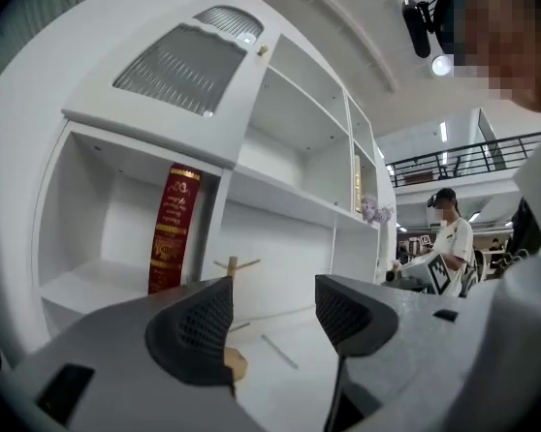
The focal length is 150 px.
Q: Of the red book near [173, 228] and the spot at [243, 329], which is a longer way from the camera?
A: The spot at [243, 329].
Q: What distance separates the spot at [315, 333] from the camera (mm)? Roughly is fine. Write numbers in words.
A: Five hundred seventy-six millimetres.
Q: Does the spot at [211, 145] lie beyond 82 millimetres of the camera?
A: Yes.
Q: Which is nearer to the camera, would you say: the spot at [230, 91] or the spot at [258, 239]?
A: The spot at [230, 91].
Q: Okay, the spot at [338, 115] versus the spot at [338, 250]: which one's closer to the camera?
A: The spot at [338, 115].
